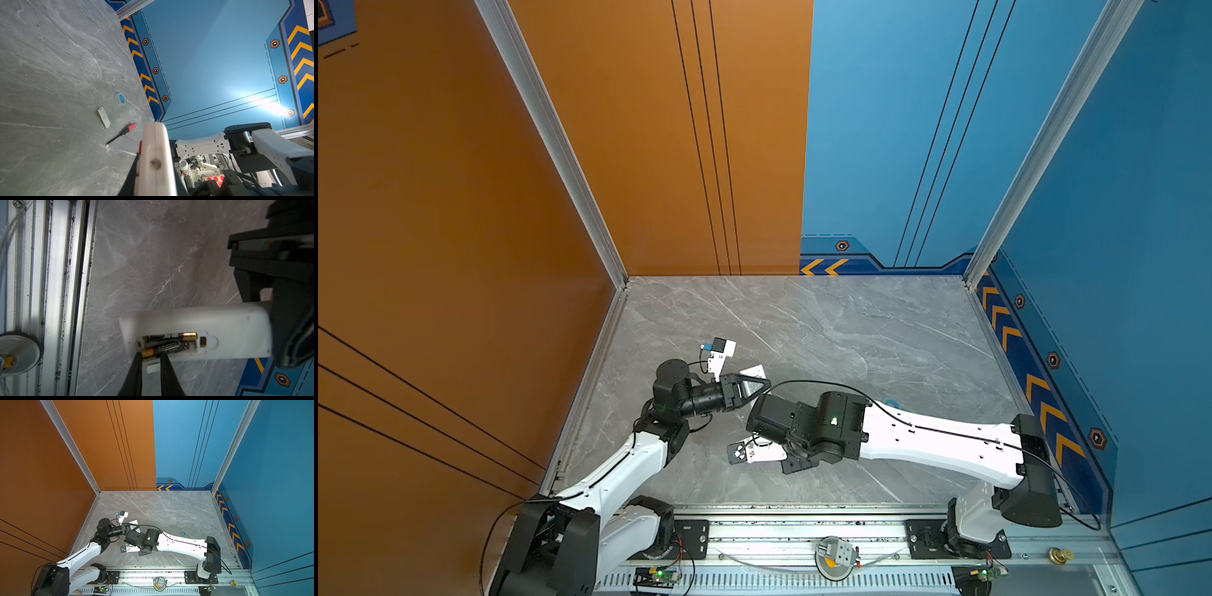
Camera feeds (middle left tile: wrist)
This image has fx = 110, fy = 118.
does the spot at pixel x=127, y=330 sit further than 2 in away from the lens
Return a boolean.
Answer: true
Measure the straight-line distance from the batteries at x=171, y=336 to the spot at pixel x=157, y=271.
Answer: about 7.4 in
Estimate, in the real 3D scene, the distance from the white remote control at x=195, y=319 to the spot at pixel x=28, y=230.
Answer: about 10.4 in
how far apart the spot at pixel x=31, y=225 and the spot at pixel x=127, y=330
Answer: about 8.8 in
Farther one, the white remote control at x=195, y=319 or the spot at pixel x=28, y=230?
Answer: the spot at pixel x=28, y=230
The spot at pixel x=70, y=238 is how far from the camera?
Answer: about 7.6 in
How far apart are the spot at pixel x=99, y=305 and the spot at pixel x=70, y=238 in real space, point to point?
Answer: about 4.8 in
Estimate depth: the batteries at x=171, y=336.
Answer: about 3.7 in
